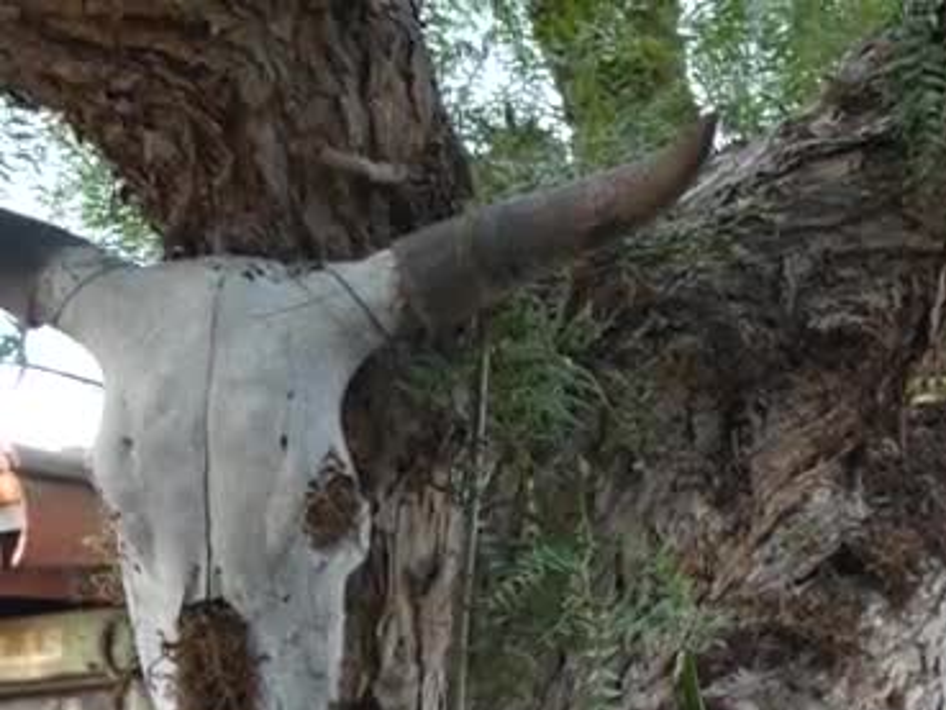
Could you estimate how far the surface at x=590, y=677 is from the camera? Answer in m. 3.764
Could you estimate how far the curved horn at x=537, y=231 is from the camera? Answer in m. 3.370
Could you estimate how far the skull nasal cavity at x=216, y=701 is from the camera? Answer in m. 3.261
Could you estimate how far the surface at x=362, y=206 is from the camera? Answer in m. 3.627
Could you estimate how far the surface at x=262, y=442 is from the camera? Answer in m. 3.271
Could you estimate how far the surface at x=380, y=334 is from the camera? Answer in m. 3.413
